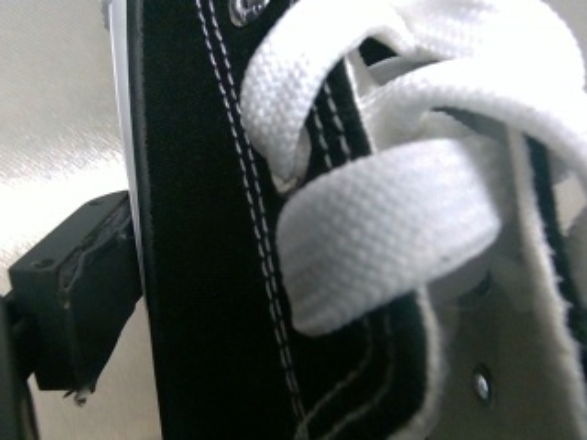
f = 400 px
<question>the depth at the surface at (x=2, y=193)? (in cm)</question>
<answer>29.0 centimeters.</answer>
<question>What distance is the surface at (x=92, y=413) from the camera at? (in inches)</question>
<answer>11.3 inches.</answer>
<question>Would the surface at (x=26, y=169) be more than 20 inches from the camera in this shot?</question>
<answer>No.</answer>
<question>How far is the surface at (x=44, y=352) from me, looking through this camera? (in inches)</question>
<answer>2.8 inches.</answer>
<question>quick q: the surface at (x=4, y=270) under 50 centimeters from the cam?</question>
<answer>Yes.</answer>
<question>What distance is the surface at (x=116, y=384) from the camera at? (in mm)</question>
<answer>293 millimeters.</answer>
